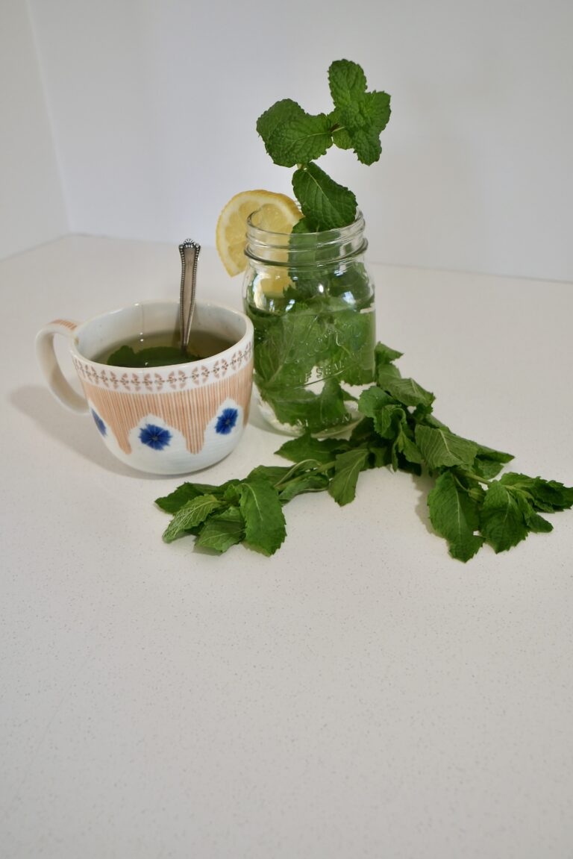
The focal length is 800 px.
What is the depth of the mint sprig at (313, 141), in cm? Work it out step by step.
Opposite edges: (333, 62), (333, 229)
Actual size across the view ≈ 13.7 cm
Size in pixels = 229 - 62 = 167 px
Distance from the camera = focal length × actual size / size in pixels = 800 × 13.7 / 167 = 65.6 cm
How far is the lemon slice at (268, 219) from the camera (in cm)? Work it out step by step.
Opposite edges: (220, 261), (294, 201)
Actual size across the view ≈ 8.7 cm
Size in pixels = √((294 - 220)² + (261 - 201)²) = 95 px
Distance from the camera = focal length × actual size / size in pixels = 800 × 8.7 / 95 = 73.3 cm
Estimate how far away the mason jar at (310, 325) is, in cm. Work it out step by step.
Opposite edges: (317, 232), (323, 437)
Actual size across the view ≈ 17.9 cm
Size in pixels = √((323 - 317)² + (437 - 232)²) = 205 px
Distance from the camera = focal length × actual size / size in pixels = 800 × 17.9 / 205 = 69.9 cm
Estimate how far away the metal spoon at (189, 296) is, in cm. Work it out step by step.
Opposite edges: (187, 240), (186, 352)
Actual size across the view ≈ 10.2 cm
Size in pixels = √((187 - 186)² + (352 - 240)²) = 112 px
Distance from the camera = focal length × actual size / size in pixels = 800 × 10.2 / 112 = 72.9 cm
